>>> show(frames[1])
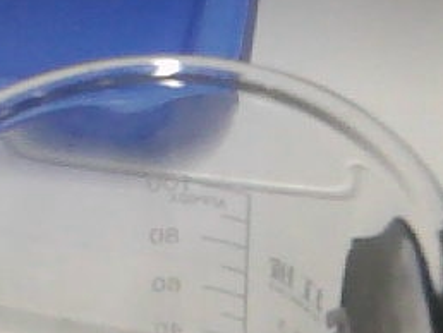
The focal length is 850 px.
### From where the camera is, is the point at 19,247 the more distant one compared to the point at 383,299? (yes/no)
yes

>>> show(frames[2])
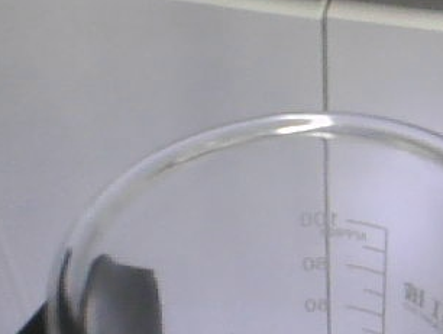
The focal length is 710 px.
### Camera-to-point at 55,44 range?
about 27.1 inches

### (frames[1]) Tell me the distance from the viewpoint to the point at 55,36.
about 12.2 inches

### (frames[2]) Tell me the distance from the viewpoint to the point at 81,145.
about 29.4 inches

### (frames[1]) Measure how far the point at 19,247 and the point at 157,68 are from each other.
about 1.4 inches

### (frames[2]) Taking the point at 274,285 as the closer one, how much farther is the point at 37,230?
about 28.4 inches

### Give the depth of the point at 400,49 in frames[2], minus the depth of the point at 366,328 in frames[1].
16.1 inches

